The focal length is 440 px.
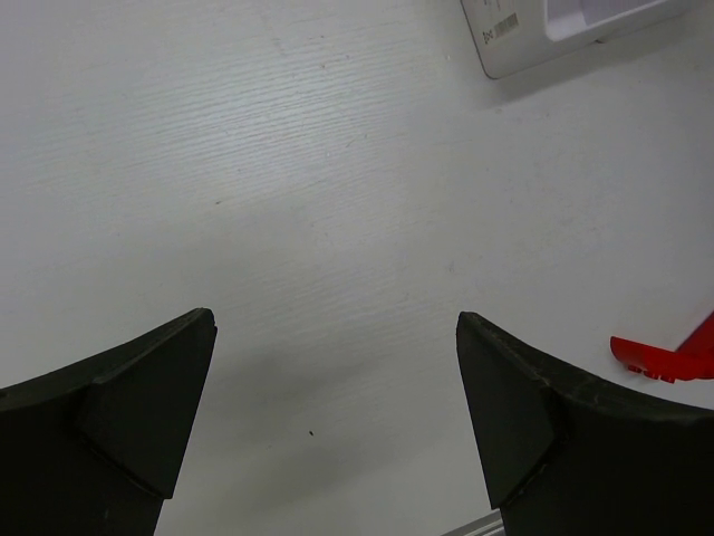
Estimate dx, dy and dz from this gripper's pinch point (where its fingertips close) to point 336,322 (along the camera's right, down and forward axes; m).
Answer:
(-0.003, 0.019, 0.165)

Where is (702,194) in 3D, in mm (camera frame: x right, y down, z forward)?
(298, -65, 365)

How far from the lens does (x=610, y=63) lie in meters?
0.34

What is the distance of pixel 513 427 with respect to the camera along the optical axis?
97 mm

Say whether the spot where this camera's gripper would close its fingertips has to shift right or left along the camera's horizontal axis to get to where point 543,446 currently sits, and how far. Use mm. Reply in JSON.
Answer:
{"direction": "right", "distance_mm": 42}

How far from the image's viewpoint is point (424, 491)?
33.8 centimetres

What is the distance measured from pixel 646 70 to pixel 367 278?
0.919ft

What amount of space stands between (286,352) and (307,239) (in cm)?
8.1

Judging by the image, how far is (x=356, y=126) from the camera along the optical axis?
306 millimetres

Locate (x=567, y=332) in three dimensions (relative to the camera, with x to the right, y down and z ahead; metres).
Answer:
(0.176, 0.048, 0.351)

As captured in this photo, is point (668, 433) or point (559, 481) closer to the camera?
point (668, 433)

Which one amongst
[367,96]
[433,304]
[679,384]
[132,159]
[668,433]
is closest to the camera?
[668,433]

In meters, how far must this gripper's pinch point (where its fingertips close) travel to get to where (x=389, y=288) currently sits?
0.17

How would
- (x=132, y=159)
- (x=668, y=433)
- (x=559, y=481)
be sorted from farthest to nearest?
(x=132, y=159), (x=559, y=481), (x=668, y=433)

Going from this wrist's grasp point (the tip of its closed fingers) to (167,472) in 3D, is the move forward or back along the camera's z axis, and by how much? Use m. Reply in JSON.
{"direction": "back", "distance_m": 0.035}

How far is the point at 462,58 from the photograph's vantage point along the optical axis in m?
0.32

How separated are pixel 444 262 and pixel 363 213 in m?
0.07

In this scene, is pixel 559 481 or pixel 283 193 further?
pixel 283 193

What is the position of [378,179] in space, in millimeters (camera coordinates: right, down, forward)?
(21, -66, 312)

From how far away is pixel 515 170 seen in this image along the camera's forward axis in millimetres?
332

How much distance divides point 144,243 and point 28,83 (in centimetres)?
11.8

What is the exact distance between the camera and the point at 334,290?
0.31 m

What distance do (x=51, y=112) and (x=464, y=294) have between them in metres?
0.30

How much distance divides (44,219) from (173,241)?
7.9cm

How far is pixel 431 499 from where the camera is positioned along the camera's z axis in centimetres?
34.0

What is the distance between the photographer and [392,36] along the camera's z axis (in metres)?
0.31
